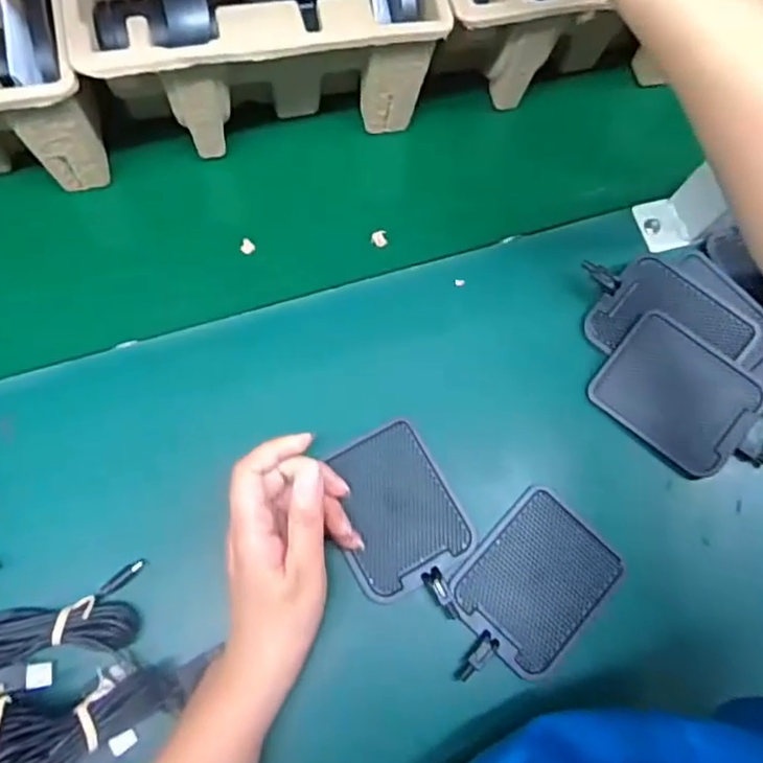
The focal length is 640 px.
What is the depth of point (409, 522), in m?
0.400
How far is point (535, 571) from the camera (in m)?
0.392
